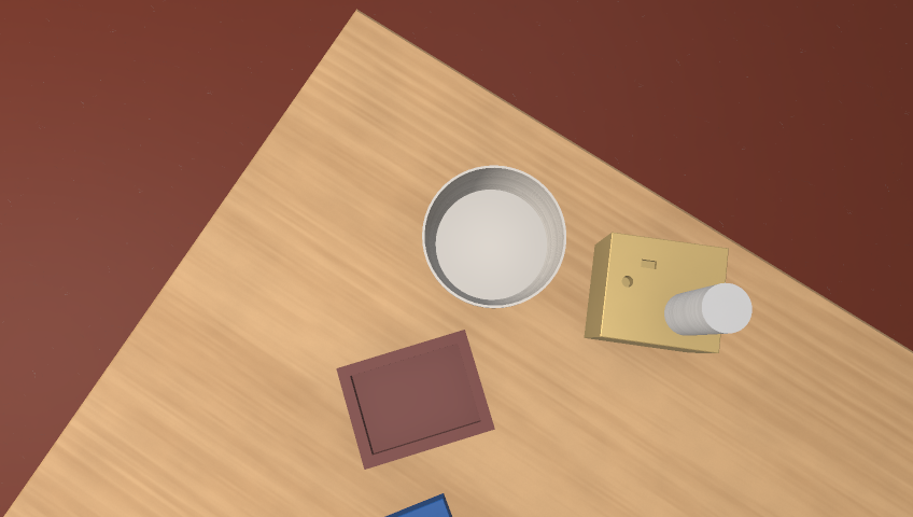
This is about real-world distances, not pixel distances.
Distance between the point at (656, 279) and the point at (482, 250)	12.2 centimetres
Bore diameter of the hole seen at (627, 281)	0.7 centimetres
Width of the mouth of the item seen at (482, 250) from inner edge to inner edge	9.1 centimetres
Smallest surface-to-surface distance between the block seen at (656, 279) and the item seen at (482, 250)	2.6 centimetres
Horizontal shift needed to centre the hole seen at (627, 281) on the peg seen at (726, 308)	4.1 centimetres
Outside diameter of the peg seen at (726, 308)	2.7 centimetres
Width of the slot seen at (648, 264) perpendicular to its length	0.5 centimetres
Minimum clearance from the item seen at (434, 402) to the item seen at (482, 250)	1.8 centimetres
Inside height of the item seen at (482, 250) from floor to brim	3.7 centimetres
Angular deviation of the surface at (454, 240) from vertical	90°
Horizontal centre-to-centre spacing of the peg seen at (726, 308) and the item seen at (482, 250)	12.9 centimetres
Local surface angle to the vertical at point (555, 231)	10°
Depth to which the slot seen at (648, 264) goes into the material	0.4 centimetres
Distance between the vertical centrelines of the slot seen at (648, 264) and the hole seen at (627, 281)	1.7 centimetres
